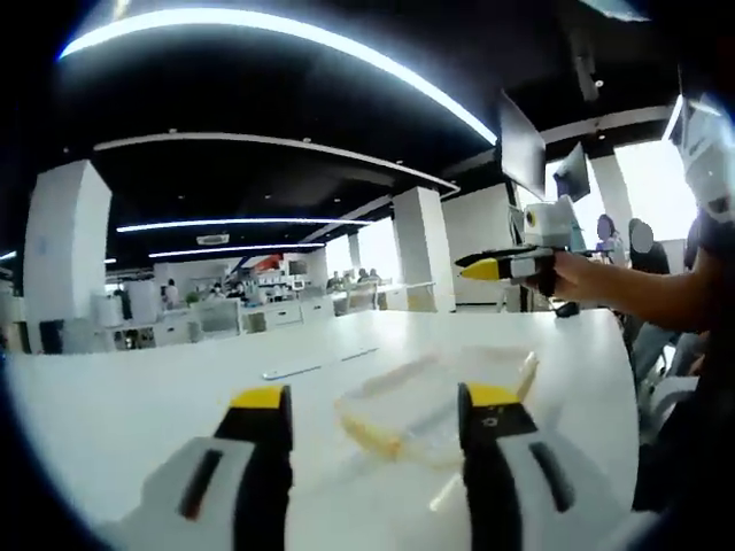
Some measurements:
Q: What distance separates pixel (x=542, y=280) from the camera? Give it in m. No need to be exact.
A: 0.31 m.
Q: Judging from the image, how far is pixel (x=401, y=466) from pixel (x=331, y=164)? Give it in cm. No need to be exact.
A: Just about 384 cm.
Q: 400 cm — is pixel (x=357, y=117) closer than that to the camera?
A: yes
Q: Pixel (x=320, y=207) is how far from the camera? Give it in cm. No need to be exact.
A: Roughly 509 cm from the viewpoint.
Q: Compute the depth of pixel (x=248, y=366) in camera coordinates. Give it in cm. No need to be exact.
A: Close to 52 cm.
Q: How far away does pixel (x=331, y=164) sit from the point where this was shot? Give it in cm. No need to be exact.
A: It's 345 cm away.
